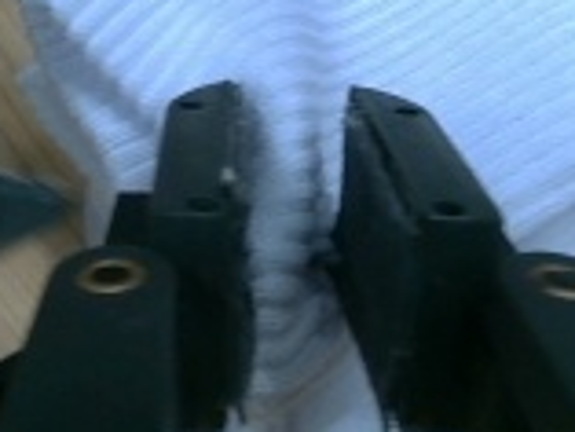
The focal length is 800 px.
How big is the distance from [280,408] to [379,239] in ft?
0.08

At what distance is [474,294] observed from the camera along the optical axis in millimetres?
75

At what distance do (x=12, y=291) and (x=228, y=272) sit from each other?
0.220 feet

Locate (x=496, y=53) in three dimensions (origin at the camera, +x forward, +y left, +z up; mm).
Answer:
(108, -28, 22)

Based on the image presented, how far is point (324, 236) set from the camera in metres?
0.10

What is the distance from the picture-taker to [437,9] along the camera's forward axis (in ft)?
0.37

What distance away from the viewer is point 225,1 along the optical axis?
0.10m

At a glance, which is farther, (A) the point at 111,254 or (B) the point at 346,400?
(B) the point at 346,400

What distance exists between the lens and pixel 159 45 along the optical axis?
0.11 meters

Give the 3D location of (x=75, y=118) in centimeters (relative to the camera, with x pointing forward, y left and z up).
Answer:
(10.2, 2.8, 1.3)

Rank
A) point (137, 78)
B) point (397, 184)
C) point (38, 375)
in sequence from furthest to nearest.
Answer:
point (137, 78)
point (397, 184)
point (38, 375)

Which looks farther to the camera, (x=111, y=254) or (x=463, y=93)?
(x=463, y=93)

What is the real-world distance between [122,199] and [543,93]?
56mm

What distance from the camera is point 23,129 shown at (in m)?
0.14

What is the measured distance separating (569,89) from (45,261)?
8.4 cm

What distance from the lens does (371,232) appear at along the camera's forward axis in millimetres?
83

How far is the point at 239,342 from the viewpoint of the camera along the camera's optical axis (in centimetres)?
7.8

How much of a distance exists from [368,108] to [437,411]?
0.108 feet

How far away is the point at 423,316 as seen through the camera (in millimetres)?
75

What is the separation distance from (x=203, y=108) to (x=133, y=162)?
13 mm

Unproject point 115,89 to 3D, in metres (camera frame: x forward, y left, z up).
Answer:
(0.103, 0.023, 0.017)

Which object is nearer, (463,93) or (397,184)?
(397,184)

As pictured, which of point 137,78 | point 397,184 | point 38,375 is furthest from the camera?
point 137,78
